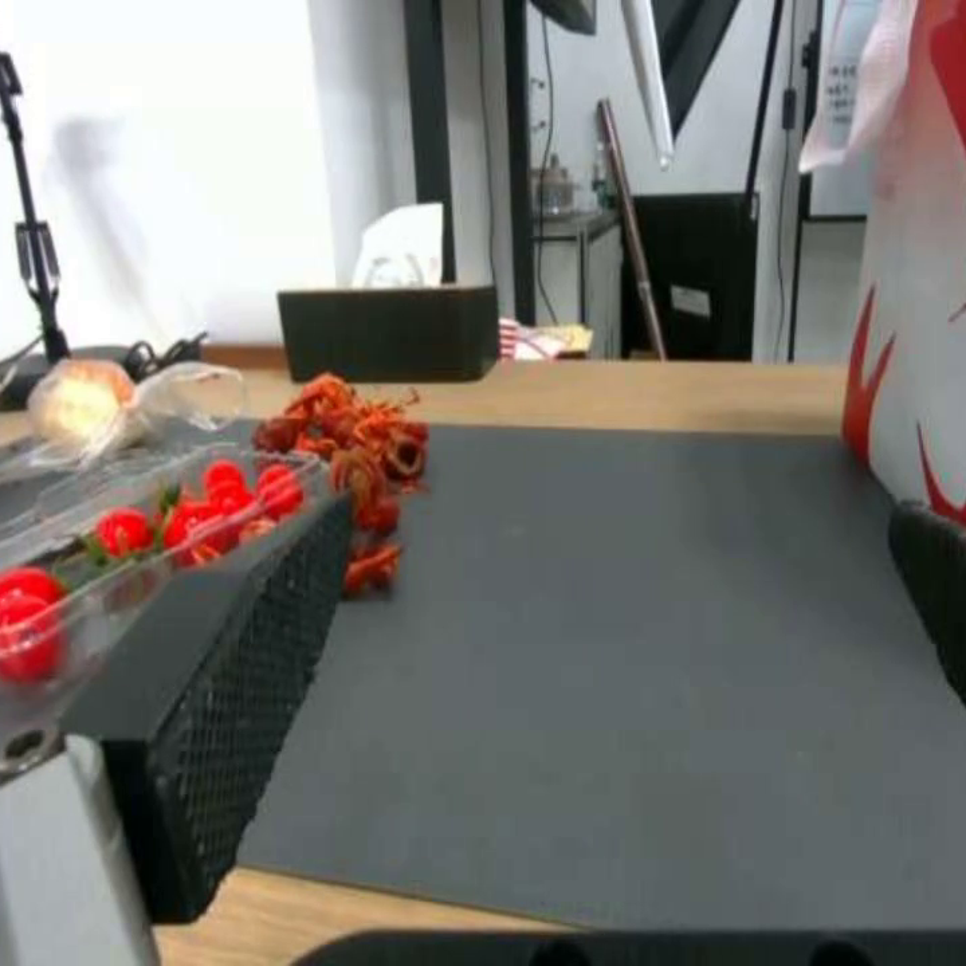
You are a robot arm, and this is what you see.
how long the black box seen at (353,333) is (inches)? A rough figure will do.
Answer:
10 in.
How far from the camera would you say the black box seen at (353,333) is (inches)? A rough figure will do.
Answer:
29 in.
